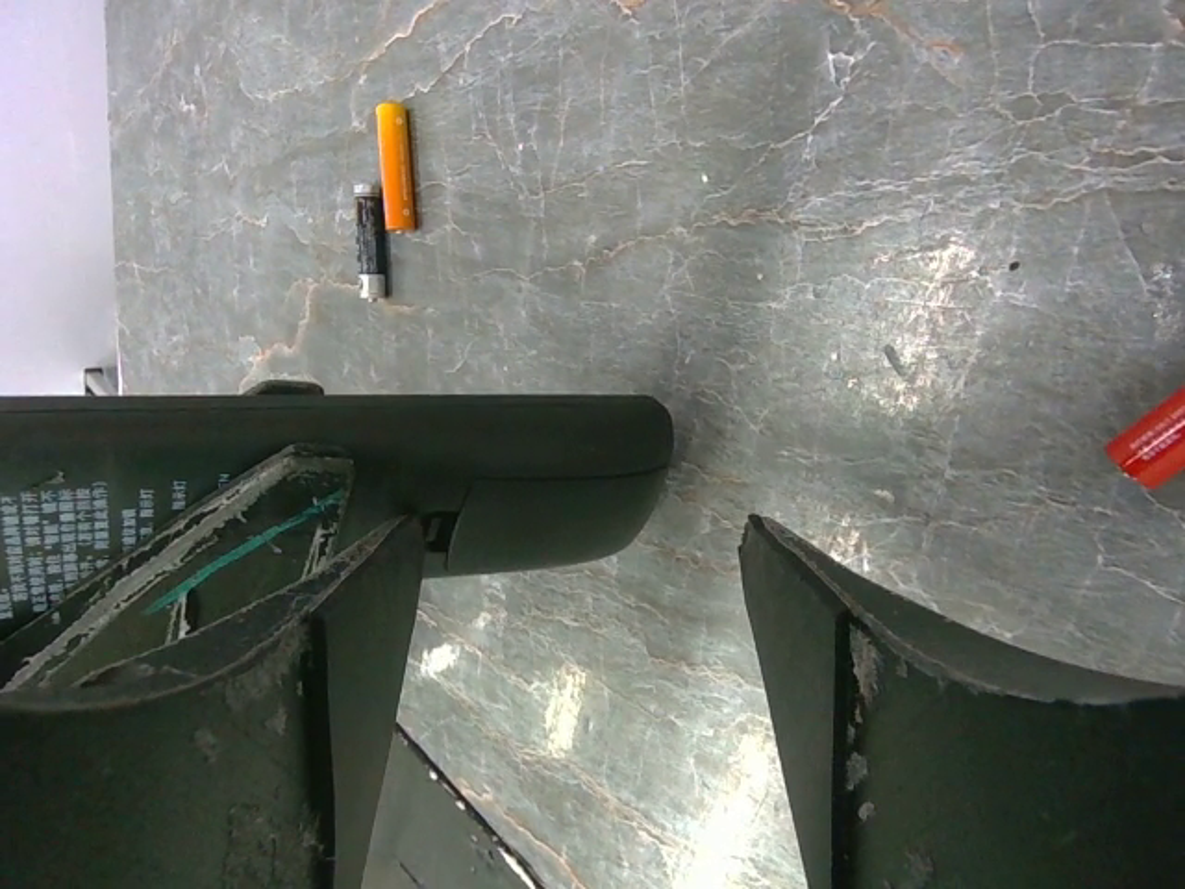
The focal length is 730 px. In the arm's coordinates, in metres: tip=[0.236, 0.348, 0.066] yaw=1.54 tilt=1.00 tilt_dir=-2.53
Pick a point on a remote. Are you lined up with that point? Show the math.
Remote: at (461, 456)
Spot straight below the gripper: (722, 491)
Offset right in the picture ~ -0.018 m
Offset up in the picture ~ 0.015 m
Picture right, in the arm's axes = (cos(yaw), sin(yaw)) = (cos(1.54), sin(1.54)) = (0.031, 1.000)
Picture up, in the arm's axes = (-sin(yaw), cos(yaw)) = (-1.000, 0.031)
Move = offset right * picture right + offset up * picture up = -0.018 * (0.031, 1.000) + 0.015 * (-1.000, 0.031) = (-0.016, -0.018) m
Target = tip + move = (0.236, 0.348) + (-0.016, -0.018) = (0.220, 0.330) m
Distance to move = sqrt((-0.016)**2 + (-0.018)**2) = 0.024 m
Lined up (within 0.02 m)? 0.024 >= 0.02, so no
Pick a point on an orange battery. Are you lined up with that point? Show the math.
Orange battery: at (395, 163)
Spot straight below the gripper: (722, 491)
Offset right in the picture ~ -0.127 m
Offset up in the picture ~ 0.100 m
Picture right, in the arm's axes = (cos(yaw), sin(yaw)) = (cos(1.54), sin(1.54)) = (0.031, 1.000)
Picture up, in the arm's axes = (-sin(yaw), cos(yaw)) = (-1.000, 0.031)
Move = offset right * picture right + offset up * picture up = -0.127 * (0.031, 1.000) + 0.100 * (-1.000, 0.031) = (-0.104, -0.124) m
Target = tip + move = (0.236, 0.348) + (-0.104, -0.124) = (0.132, 0.224) m
Distance to move = sqrt((-0.104)**2 + (-0.124)**2) = 0.162 m
Lined up (within 0.02 m)? 0.162 >= 0.02, so no
